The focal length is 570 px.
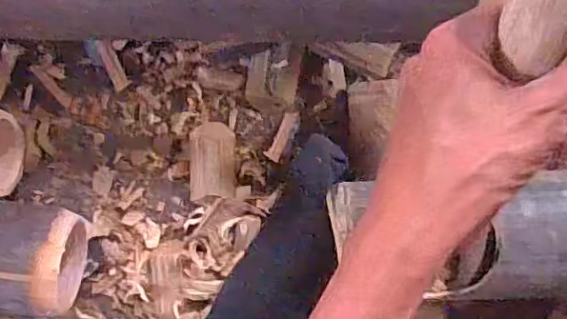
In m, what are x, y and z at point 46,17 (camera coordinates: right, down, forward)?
(-0.179, -0.108, 0.412)

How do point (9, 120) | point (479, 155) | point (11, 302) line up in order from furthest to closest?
1. point (9, 120)
2. point (11, 302)
3. point (479, 155)

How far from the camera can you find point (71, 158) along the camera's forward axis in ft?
1.486

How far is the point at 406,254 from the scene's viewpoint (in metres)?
0.230

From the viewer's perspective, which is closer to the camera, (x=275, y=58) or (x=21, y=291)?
(x=21, y=291)

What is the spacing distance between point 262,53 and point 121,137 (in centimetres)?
13.1

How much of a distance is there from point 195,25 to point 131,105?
0.268 feet

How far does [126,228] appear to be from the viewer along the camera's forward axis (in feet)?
1.491

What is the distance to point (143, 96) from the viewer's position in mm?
443

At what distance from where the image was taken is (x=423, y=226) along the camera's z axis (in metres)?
0.231

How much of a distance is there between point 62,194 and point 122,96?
0.099m

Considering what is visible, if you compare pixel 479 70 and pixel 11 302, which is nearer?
pixel 479 70

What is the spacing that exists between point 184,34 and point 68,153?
13.8 cm

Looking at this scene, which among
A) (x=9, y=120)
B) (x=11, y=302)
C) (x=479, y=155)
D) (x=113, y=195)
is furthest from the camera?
(x=113, y=195)

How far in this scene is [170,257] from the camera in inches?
17.48

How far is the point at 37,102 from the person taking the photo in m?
0.443

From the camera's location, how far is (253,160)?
0.447 meters

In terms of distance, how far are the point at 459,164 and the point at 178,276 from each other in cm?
27.4

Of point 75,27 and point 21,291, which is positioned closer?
point 21,291

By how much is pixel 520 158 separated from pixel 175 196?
0.929 feet

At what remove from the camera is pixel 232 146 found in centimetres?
44.7

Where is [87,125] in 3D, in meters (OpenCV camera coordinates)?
(-0.160, -0.028, 0.448)

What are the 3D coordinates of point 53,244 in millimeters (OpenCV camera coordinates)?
(-141, 52, 335)
